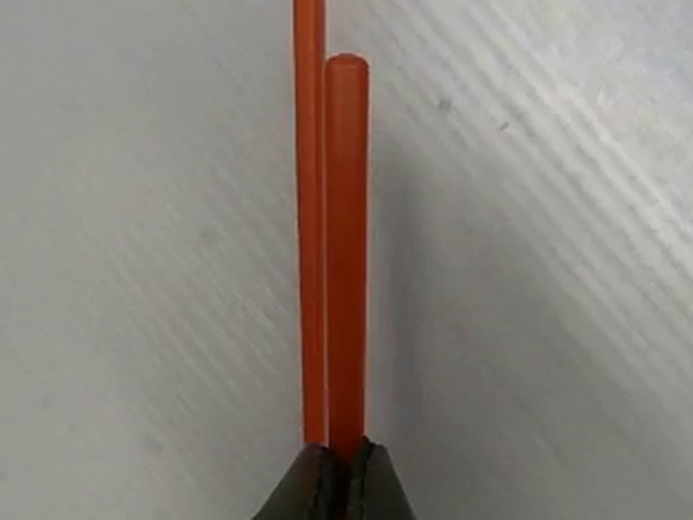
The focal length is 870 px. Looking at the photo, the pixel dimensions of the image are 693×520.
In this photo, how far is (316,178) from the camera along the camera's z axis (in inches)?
7.99

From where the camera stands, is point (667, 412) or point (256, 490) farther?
point (256, 490)

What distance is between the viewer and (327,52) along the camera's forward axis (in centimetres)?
20.1

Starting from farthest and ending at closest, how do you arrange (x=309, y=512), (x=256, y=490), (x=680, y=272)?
(x=256, y=490) → (x=680, y=272) → (x=309, y=512)

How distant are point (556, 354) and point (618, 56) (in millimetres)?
66

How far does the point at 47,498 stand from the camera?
8.75 inches

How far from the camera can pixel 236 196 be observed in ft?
0.681

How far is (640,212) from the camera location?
0.622 feet

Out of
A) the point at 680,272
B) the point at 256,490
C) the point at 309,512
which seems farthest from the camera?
the point at 256,490

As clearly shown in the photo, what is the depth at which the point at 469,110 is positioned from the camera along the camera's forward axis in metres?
0.196

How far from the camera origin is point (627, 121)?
0.189 metres

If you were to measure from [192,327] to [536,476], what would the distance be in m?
0.089

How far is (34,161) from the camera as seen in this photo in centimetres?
21.7

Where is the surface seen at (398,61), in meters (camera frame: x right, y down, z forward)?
(0.012, -0.043, 0.198)

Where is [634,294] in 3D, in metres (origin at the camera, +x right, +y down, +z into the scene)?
(0.064, 0.008, 0.191)

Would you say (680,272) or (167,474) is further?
(167,474)

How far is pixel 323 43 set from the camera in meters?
0.201

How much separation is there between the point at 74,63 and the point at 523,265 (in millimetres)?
115

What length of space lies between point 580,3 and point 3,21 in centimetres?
13.3

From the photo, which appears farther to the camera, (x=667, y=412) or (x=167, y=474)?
(x=167, y=474)

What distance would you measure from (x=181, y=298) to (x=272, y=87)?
54 mm

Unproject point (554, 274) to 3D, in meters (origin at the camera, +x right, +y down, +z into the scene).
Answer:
(0.047, 0.003, 0.194)

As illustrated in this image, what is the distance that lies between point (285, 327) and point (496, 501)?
0.065 meters
